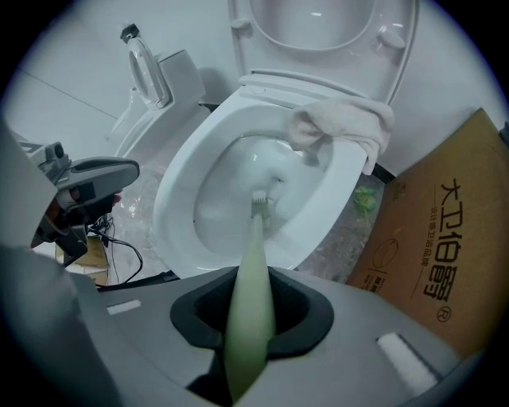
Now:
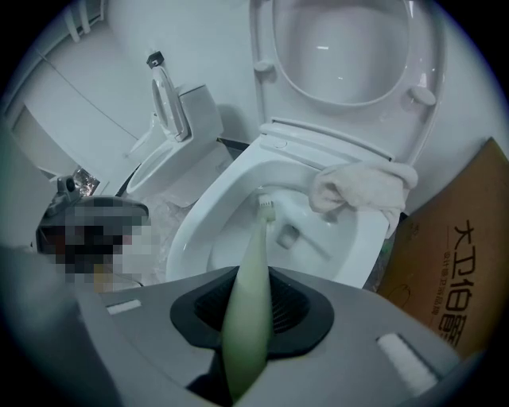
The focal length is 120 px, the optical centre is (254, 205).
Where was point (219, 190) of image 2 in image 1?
[200, 136]
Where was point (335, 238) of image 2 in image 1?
[317, 180]
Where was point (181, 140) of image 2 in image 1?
[163, 106]
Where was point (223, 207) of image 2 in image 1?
[205, 153]
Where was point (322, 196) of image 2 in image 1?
[298, 129]
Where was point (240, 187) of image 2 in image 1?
[221, 133]
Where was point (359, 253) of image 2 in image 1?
[337, 177]
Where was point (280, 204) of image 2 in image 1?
[263, 153]
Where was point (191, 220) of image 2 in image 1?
[174, 166]
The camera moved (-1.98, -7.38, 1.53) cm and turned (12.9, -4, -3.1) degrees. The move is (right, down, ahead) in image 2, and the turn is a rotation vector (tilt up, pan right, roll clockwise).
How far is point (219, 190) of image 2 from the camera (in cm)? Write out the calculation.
Same point in image 1: (200, 136)
Lens distortion: too large to triangulate
Depth by eye: about 26.8 cm
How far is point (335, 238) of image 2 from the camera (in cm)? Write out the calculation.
Same point in image 1: (317, 180)
Lens distortion: too large to triangulate
Depth by eye: about 26.2 cm
